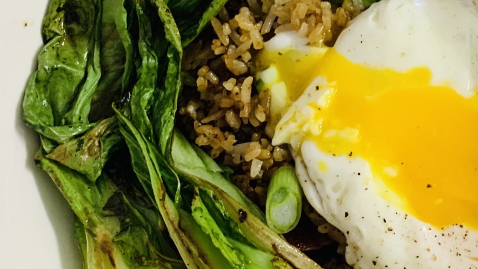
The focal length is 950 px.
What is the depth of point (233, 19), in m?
0.23
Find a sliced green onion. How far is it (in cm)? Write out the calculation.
Pixel: (283, 200)
Opposite edges: (281, 232), (286, 165)
Size in the image = sqrt((286 - 281)^2 + (232 - 165)^2) = 67 px
True size: about 1.6 cm
Depth = focal length * true size / size in the image = 950 * 1.6 / 67 = 22.7 cm
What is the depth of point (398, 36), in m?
0.23
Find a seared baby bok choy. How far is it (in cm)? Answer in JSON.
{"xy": [193, 225], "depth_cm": 21.7}
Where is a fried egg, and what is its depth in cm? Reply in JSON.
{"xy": [472, 197], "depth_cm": 22.7}
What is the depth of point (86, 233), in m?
0.21
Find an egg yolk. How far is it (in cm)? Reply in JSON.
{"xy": [414, 139], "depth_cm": 22.5}
